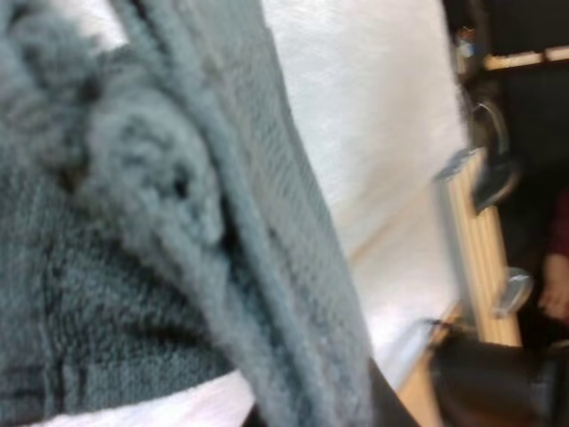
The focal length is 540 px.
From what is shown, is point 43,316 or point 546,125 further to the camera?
point 546,125

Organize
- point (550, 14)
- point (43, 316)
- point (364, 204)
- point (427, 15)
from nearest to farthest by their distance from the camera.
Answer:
point (43, 316) < point (364, 204) < point (427, 15) < point (550, 14)

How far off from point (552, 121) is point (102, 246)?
1.016m

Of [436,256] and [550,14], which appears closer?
[436,256]

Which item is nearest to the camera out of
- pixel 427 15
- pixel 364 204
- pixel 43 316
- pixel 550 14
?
pixel 43 316

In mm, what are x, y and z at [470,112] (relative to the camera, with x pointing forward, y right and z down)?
(1031, 329, -210)

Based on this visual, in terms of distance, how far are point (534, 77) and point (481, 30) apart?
14.0 centimetres

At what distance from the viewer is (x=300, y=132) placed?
1.073 ft

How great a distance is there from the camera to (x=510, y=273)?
1.847 feet

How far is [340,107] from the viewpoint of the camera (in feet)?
1.230

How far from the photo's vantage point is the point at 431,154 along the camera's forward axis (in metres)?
0.487

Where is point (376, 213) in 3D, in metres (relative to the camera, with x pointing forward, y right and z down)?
(0.416, 0.061, -0.008)

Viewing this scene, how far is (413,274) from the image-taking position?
1.534 feet

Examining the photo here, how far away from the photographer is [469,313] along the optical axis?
1.692ft

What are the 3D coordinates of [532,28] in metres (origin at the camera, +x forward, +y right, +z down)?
(1.036, 0.448, -0.371)

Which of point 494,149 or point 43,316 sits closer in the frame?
point 43,316

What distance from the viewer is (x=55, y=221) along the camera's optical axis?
261 mm

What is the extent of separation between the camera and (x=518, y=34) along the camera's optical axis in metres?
1.054

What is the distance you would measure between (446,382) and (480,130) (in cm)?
72.8

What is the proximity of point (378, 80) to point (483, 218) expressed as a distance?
180 millimetres

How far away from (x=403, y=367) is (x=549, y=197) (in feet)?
2.675

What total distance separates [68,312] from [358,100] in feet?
0.789

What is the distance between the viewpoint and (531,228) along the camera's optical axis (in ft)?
3.825
